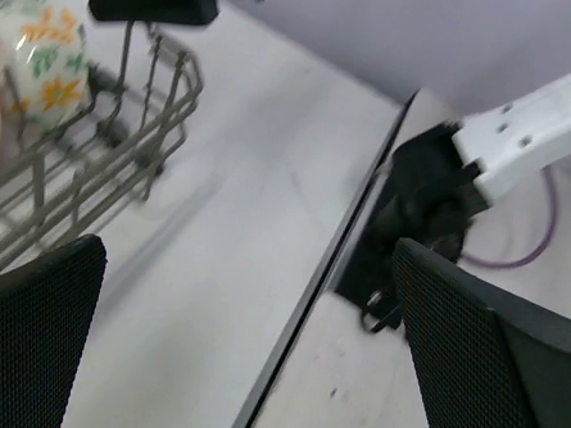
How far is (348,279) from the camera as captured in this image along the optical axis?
0.498 meters

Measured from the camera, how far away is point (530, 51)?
640 mm

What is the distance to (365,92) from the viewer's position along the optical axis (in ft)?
2.298

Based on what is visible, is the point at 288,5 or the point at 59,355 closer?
the point at 59,355

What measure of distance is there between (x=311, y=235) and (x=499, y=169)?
0.647ft

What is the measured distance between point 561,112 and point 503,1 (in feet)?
0.956

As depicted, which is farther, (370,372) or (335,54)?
(335,54)

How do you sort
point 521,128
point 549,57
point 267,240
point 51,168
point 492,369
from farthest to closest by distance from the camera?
point 549,57 → point 267,240 → point 51,168 → point 521,128 → point 492,369

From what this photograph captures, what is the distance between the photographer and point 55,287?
0.376ft

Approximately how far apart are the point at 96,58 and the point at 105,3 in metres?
0.339

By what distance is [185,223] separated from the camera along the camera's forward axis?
19.00 inches

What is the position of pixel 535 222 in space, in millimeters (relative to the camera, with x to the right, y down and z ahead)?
(325, 10, 663)

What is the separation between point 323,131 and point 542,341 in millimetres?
561

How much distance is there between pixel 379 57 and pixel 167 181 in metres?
0.392

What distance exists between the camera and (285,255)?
1.648 ft

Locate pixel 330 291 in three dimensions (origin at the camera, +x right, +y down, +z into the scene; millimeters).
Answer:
(43, 74, 487)

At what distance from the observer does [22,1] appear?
0.396m

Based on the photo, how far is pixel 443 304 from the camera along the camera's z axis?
110mm

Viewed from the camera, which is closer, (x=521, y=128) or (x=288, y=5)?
(x=521, y=128)

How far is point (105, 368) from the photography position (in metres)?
0.386

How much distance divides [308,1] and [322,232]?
0.371 metres

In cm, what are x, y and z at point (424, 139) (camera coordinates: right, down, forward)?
(12.3, -6.7, 44.8)

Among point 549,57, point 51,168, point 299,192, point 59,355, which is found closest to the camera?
point 59,355
